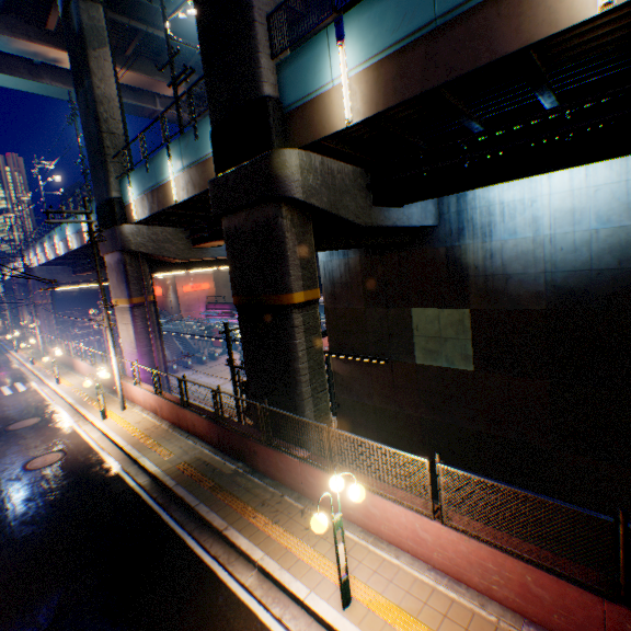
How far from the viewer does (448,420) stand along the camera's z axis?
1834 cm

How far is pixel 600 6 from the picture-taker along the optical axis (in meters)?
5.31

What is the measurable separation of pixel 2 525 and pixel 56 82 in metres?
34.4

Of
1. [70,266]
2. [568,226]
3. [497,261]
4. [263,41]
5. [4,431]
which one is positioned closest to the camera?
[263,41]

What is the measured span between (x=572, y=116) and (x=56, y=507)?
57.2ft

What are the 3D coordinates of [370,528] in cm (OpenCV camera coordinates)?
(119, 459, 777)

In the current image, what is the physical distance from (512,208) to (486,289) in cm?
355

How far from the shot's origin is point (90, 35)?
18.5 m

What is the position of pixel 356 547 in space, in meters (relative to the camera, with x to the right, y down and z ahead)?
(0.85, 4.82, 7.51)

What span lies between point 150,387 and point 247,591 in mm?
11749

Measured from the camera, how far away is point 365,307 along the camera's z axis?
67.5ft

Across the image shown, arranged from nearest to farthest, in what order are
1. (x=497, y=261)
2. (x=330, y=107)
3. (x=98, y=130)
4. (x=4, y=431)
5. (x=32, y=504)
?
(x=330, y=107) < (x=32, y=504) < (x=497, y=261) < (x=4, y=431) < (x=98, y=130)

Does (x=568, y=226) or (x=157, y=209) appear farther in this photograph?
(x=157, y=209)

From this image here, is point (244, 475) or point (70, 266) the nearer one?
point (244, 475)

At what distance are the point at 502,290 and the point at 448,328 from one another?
10.1ft

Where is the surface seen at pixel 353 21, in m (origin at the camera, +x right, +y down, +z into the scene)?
(0.91, -7.10, 8.19)

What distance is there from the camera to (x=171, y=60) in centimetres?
1490

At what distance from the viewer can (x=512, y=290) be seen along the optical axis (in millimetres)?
15092

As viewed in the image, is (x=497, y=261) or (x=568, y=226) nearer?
(x=568, y=226)

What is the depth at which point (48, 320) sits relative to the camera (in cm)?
4338

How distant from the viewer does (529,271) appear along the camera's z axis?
1450cm

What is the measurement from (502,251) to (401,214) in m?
4.79

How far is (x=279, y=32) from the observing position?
33.6 feet
